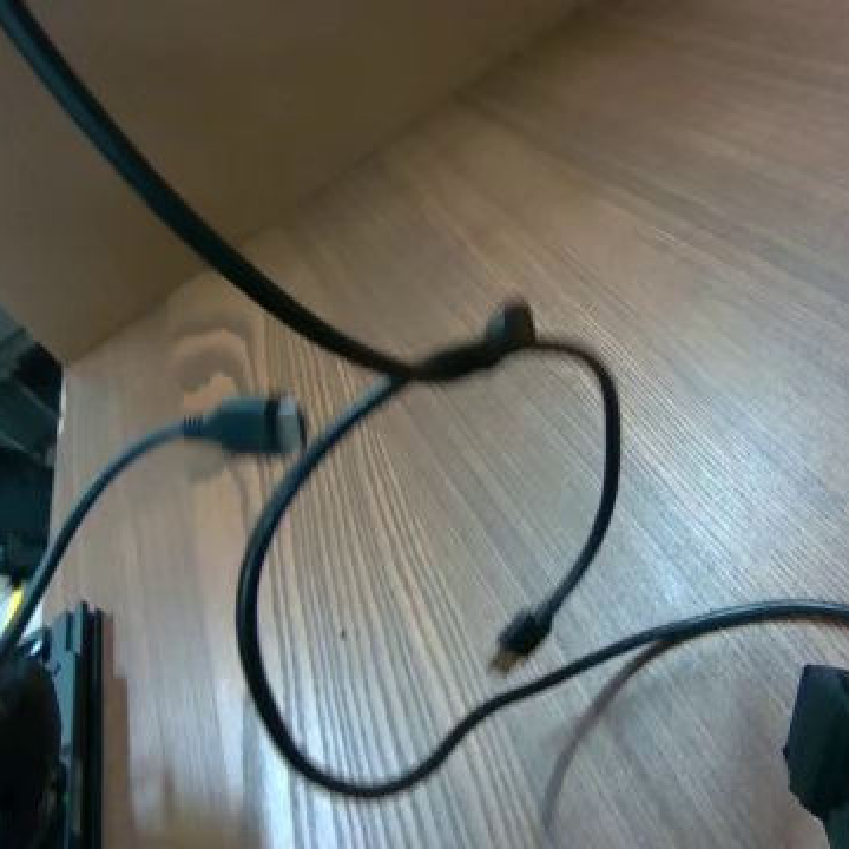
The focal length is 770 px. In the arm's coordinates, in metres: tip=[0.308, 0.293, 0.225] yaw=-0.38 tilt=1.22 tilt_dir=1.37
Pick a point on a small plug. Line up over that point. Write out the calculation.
Small plug: pixel (524, 635)
Spot straight below the gripper: below the image
Offset right in the image ≈ -0.069 m
Offset up in the image ≈ 0.138 m
Image right, in the arm's axes = (cos(yaw), sin(yaw)) = (cos(-0.38), sin(-0.38)) = (0.929, -0.371)
Image up, in the arm's axes = (-sin(yaw), cos(yaw)) = (0.371, 0.929)
Move = offset right * image right + offset up * image up = -0.069 * (0.929, -0.371) + 0.138 * (0.371, 0.929) = (-0.013, 0.154) m
Goal = tip + move = (0.308, 0.293) + (-0.013, 0.154) = (0.295, 0.447) m
Length of the move = sqrt((-0.013)^2 + 0.154^2) = 0.155 m
Lined up before moving (within 0.02 m)? 0.155 >= 0.02, so no
